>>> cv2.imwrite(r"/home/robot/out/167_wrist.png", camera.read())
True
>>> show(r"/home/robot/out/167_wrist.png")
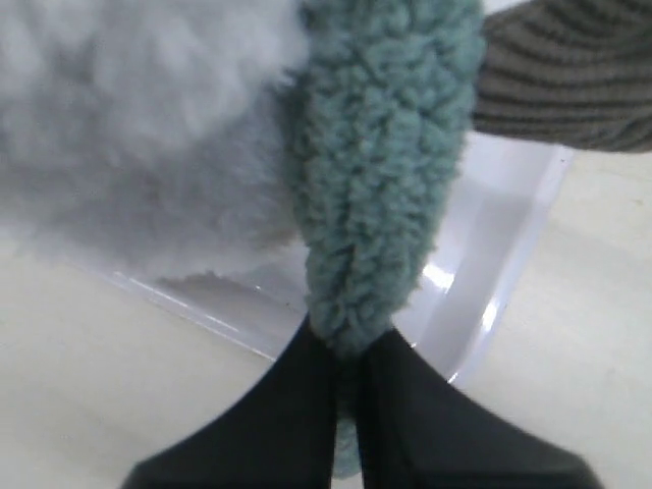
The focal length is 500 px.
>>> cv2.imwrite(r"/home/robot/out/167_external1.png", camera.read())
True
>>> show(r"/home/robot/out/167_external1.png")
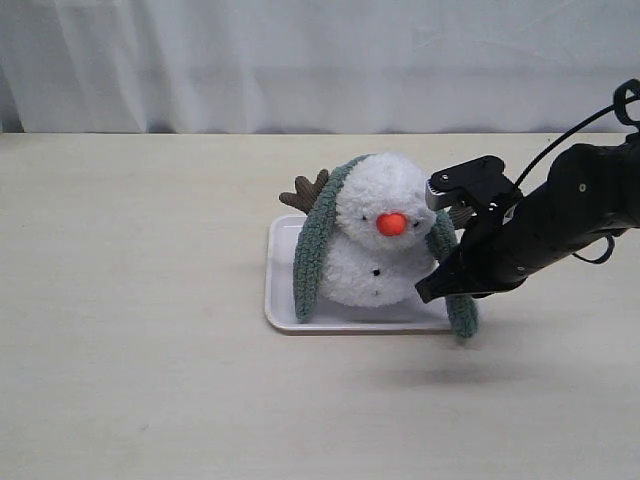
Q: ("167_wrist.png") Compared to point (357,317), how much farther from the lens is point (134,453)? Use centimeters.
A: 9.1
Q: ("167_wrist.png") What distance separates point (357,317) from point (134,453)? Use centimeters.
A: 13.6
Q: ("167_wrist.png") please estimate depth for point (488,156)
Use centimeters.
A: 19.4
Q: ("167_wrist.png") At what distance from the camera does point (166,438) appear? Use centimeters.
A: 18.6
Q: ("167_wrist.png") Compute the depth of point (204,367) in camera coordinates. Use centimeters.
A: 18.8
